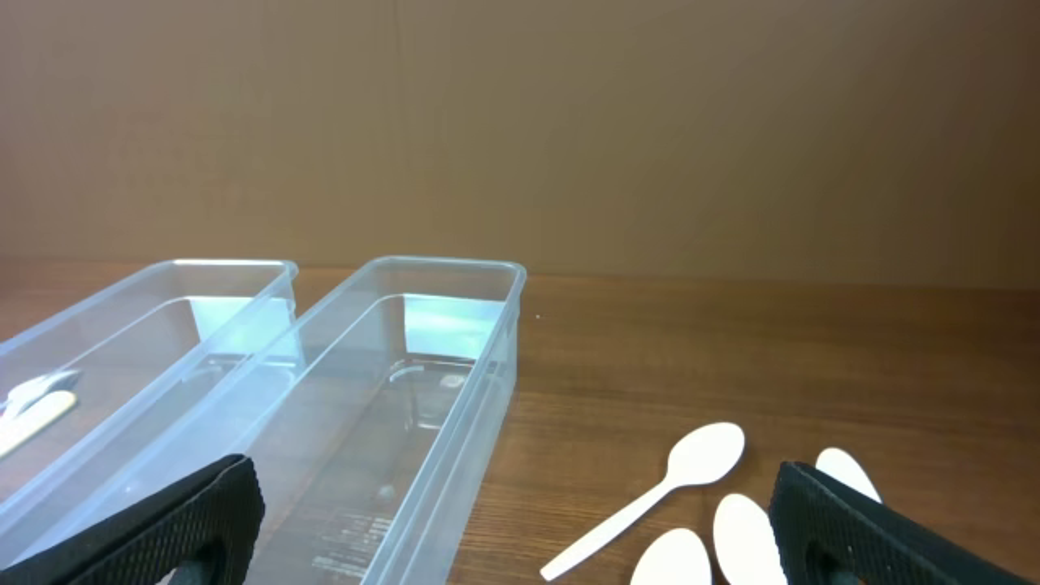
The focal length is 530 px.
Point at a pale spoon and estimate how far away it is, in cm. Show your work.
Pixel: (673, 561)
Edges: (642, 556), (707, 556)
Apparent span = 707 - 642 = 65 px
Actual span ≈ 3.5 cm
Depth = focal length * actual span / apparent span = 530 * 3.5 / 65 = 28.5 cm
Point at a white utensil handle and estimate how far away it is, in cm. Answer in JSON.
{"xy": [611, 527], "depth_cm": 30.7}
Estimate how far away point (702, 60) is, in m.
0.503
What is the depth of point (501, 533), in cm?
30.5
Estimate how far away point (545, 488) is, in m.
0.336
